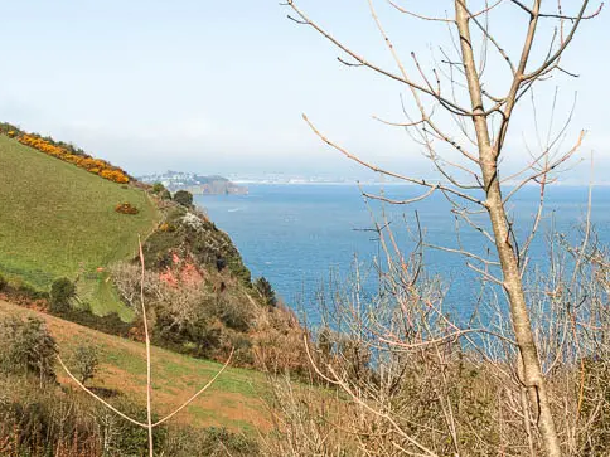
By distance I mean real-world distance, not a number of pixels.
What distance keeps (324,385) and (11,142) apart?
52.3 metres

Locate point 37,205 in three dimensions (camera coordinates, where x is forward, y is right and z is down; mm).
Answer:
(49102, -18410, -1525)

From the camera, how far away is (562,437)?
5117mm

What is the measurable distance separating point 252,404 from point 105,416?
11518mm

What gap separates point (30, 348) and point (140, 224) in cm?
2769

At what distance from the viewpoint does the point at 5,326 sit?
2378 centimetres

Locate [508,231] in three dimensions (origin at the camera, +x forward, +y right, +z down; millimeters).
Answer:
(1714, 448, -1)

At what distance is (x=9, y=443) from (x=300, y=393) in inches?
291

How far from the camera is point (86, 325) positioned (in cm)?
3370

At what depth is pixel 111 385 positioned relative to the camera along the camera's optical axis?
26.3 m

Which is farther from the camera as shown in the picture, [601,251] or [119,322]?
[119,322]

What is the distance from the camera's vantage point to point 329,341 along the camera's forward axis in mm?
10975

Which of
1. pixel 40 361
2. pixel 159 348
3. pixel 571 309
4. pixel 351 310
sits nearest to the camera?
pixel 571 309

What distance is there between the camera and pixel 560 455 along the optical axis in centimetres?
171

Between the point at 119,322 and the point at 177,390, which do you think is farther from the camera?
the point at 119,322

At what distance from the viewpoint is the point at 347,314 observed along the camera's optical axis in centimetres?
1186

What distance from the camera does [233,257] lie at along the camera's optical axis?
53.1 meters

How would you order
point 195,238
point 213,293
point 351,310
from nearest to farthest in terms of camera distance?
point 351,310 → point 213,293 → point 195,238

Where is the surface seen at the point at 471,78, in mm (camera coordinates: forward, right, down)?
(1690, 376, -344)

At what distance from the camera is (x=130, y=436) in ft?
53.2

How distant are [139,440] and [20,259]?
96.5 ft

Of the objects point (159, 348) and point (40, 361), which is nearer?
point (40, 361)

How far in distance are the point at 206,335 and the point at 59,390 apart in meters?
15.3
